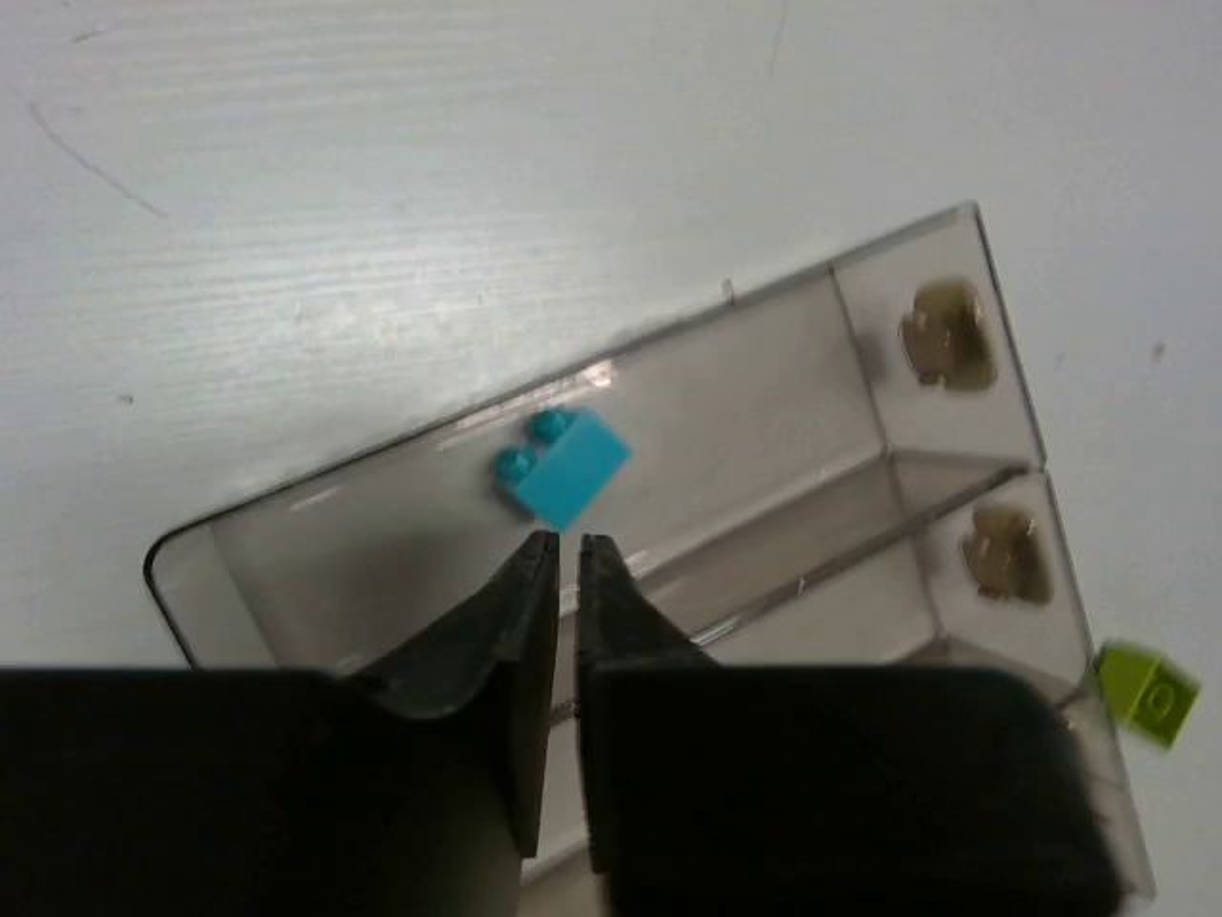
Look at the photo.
> Which side of the lime-green brick seen at x=1148, y=692 do I nudge, left or right, so it ends up closer to the middle of the image?
right
> Assuming identical actual sizes, which would cover fewer pixels: the lime-green brick seen at x=1148, y=692 or the cyan square lego seen at x=583, y=459?
the lime-green brick
> In a top-to-bottom list of what's in the photo, would the lime-green brick seen at x=1148, y=692 be placed ahead of the cyan square lego seen at x=583, y=459?
no
> If the cyan square lego seen at x=583, y=459 and the lime-green brick seen at x=1148, y=692 traded places in a tray, with the lime-green brick seen at x=1148, y=692 moving to where the cyan square lego seen at x=583, y=459 is, which way in the image would the lime-green brick seen at x=1148, y=692 move, left or right?
left
